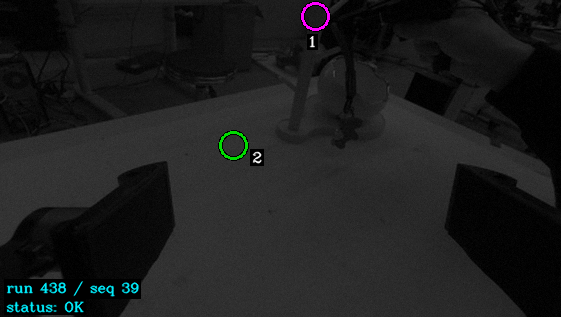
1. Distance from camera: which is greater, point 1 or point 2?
Point 2
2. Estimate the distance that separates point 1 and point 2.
Roughly 0.220 m
